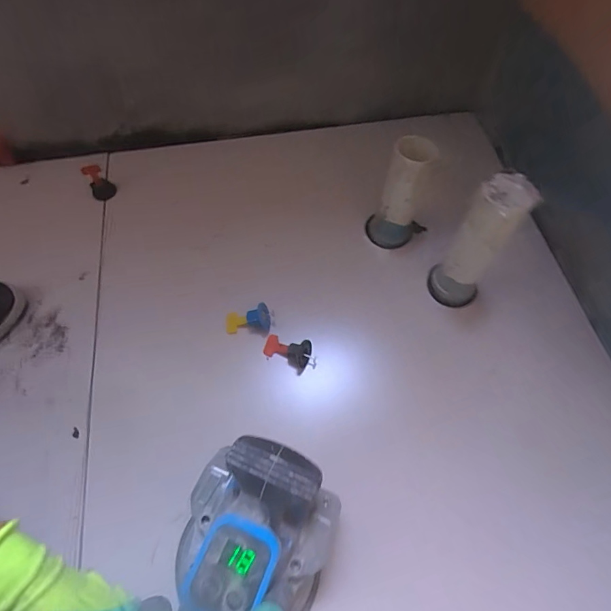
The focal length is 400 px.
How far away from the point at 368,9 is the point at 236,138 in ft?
0.85

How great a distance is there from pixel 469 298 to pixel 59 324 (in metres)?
0.51

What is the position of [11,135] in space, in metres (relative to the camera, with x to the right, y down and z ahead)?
(-0.397, -0.230, 0.545)

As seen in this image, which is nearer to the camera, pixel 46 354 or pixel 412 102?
pixel 46 354

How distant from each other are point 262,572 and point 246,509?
1.74 inches

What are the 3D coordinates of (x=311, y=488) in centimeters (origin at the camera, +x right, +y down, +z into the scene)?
(0.4, 14.0, 30.9)

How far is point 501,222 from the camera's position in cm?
38.2

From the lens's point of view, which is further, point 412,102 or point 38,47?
point 412,102

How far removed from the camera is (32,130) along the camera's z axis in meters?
0.54

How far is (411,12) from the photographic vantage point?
0.51 metres

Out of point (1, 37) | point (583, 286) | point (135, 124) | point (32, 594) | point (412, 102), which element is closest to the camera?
point (32, 594)

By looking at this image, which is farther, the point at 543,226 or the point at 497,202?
the point at 543,226

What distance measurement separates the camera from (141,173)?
25.14 inches

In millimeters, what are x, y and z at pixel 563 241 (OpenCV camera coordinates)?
(332, -82, 520)

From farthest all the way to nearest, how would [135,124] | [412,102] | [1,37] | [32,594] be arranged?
[412,102] → [135,124] → [1,37] → [32,594]

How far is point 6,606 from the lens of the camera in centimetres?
25.9

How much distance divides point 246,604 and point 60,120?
1.964ft

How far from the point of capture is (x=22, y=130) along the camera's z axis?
1.765 feet

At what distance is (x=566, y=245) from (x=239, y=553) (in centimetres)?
51.3

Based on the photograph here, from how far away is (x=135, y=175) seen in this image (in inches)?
24.99

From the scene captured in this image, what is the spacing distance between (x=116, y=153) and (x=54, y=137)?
8.2 cm

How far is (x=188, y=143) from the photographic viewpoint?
2.067 feet

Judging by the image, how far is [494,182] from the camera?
0.38m
